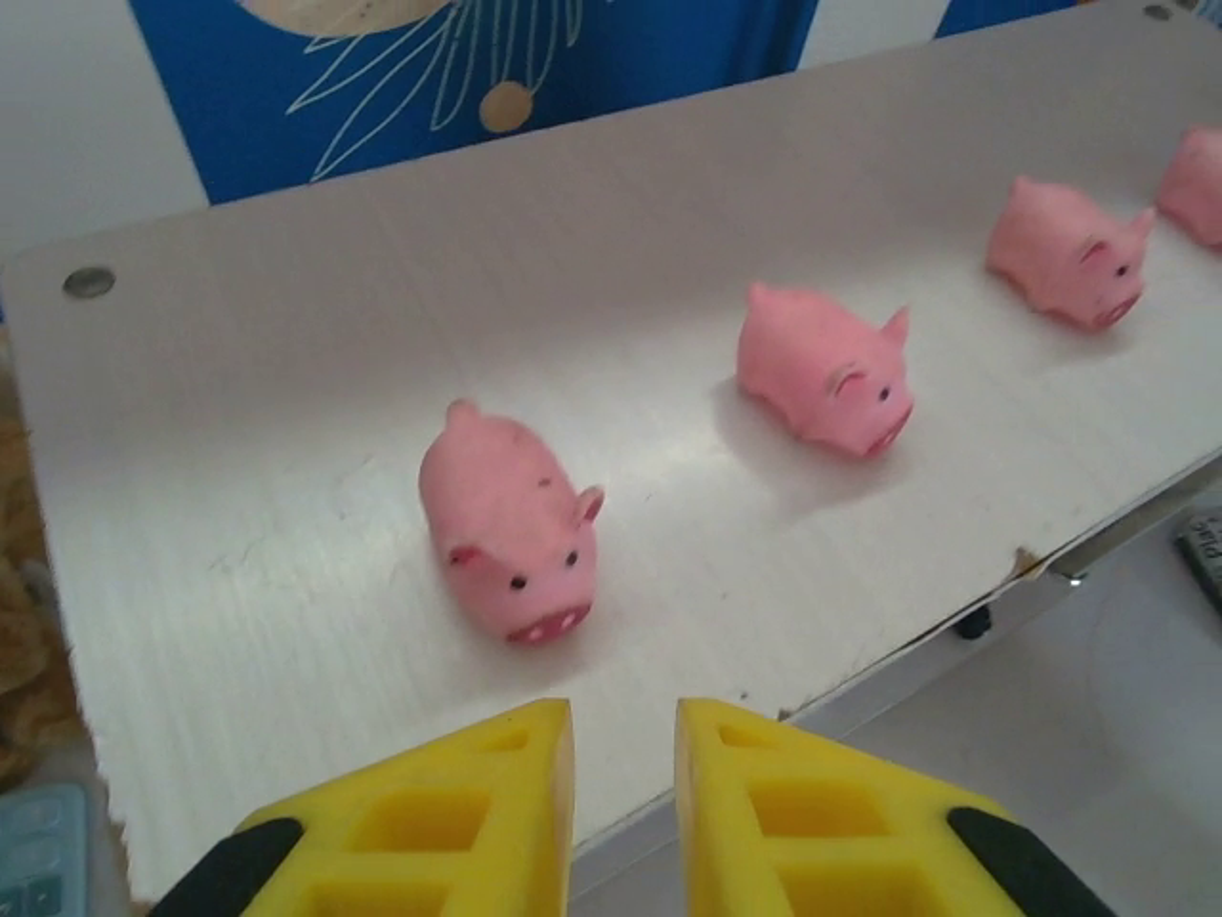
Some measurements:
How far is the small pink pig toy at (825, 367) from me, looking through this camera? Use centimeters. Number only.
17.4
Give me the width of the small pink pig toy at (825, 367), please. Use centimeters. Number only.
4.1
